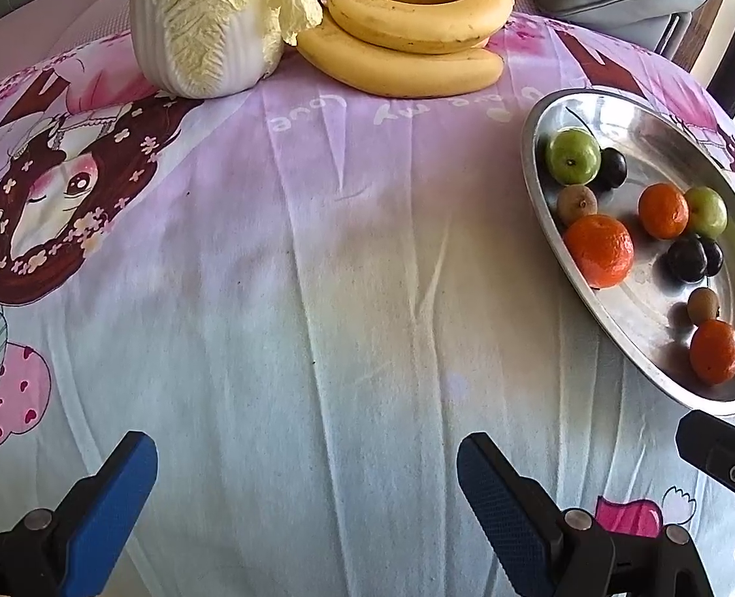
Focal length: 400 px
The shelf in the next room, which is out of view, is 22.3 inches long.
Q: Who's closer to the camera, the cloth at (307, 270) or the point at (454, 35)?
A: The cloth at (307, 270).
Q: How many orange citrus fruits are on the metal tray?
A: Three orange fruits
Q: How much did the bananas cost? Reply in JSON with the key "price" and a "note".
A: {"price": null, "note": "The price of the bananas can't be told from the photo."}
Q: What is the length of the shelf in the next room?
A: The shelf in the next room is 22.3 inches long.
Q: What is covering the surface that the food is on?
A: The surface is covered by a pastel tablecloth with printed cartoon-style pictures.
